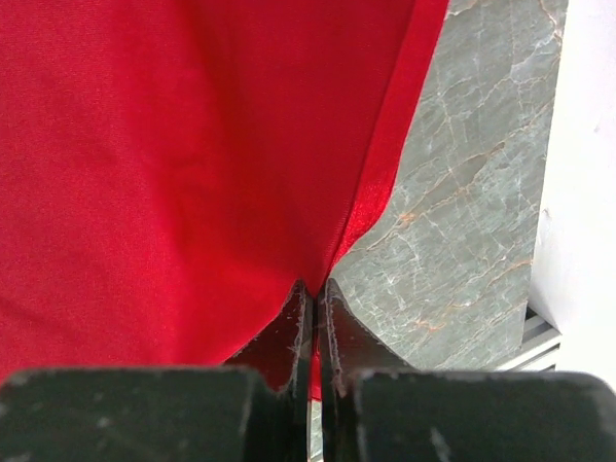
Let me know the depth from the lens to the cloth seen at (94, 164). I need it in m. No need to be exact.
0.17 m

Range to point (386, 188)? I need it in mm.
223 mm

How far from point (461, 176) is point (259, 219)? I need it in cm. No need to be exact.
12 cm

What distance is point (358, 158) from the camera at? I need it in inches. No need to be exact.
8 in

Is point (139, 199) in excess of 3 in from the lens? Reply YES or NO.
YES

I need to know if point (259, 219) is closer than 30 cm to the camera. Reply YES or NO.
YES

